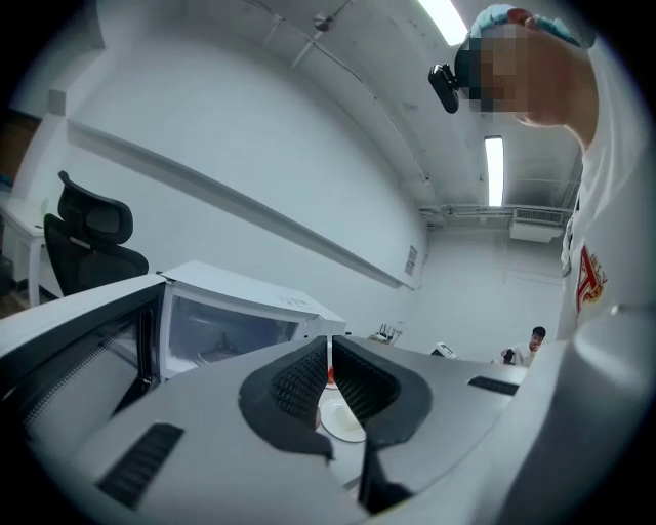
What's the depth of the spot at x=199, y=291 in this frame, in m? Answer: 0.237
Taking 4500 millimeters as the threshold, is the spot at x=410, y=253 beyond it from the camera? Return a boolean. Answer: false
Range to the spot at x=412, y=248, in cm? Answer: 282.7
